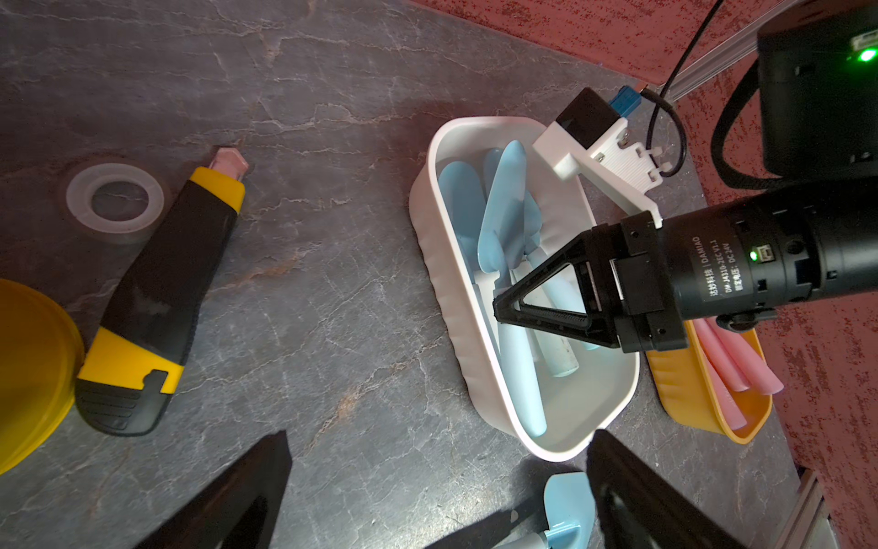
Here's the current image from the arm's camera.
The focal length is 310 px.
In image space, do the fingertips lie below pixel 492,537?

No.

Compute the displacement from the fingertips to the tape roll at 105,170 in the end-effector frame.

Should be 187 millimeters left, 58 millimeters up and 118 millimeters forward.

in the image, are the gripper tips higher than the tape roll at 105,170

No.

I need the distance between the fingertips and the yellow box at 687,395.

391 millimeters in a straight line.

